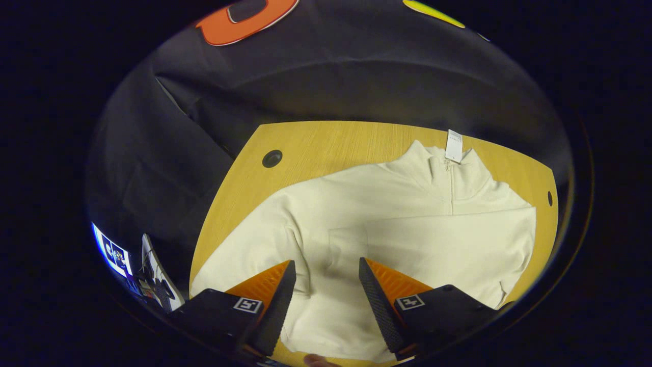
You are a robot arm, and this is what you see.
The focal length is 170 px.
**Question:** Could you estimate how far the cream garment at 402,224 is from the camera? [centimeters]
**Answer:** 22.2 centimetres

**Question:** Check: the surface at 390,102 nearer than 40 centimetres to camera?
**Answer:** yep

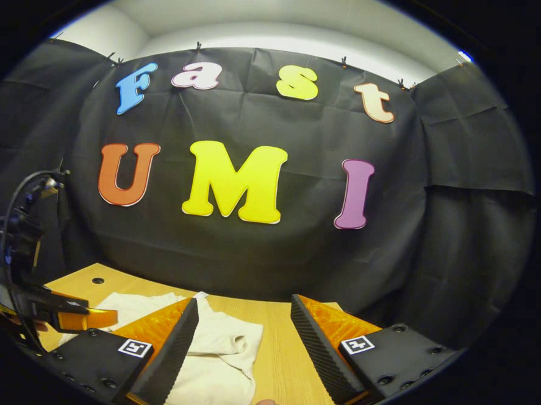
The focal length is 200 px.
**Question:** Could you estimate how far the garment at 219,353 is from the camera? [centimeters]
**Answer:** 31.6 centimetres

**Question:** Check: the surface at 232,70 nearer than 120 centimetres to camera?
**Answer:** yep

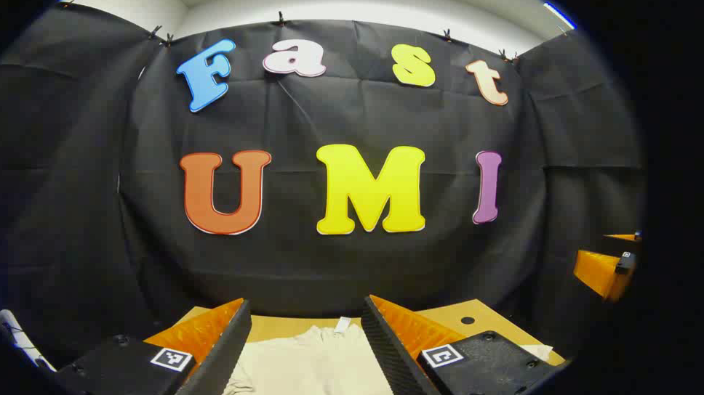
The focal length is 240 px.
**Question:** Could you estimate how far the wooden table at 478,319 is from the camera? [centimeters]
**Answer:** 61.0 centimetres

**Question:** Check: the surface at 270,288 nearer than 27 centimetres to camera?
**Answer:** nope

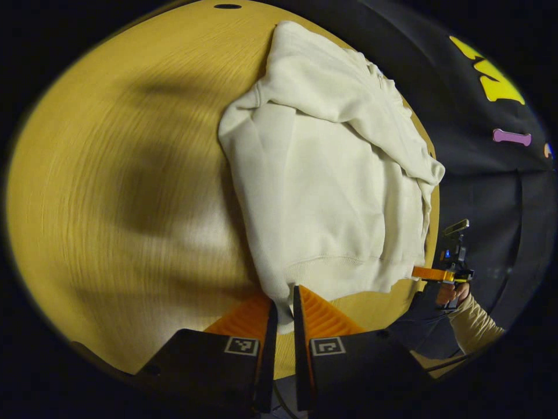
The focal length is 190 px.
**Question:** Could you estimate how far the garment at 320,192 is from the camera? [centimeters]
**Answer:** 14.2 centimetres

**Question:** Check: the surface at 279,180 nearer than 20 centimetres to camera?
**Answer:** yep

